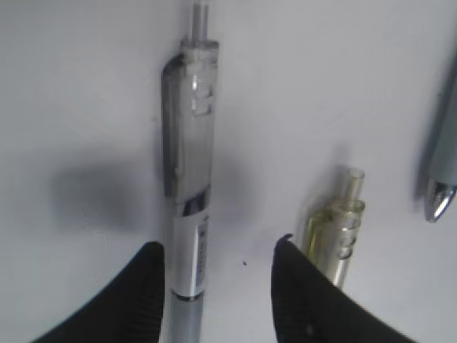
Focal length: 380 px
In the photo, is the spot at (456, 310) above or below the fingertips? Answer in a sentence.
In the photo, the spot at (456, 310) is below the fingertips.

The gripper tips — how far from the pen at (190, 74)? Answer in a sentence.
The distance separating the pen at (190, 74) from the fingertips is 2.4 in.

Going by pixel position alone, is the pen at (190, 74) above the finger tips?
Yes.

